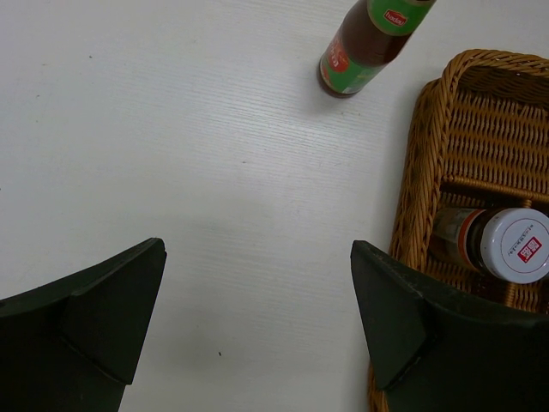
How far is the sauce bottle seen at (376, 29) laterally from where the fingertips are in cm?
Answer:
7.9 cm right
The lid closer than 10 cm to the fingertips?
Answer:
No
Suppose you drive the end effector forward by 9 cm. Would you still come up short of the tray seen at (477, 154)?
Answer:
Yes
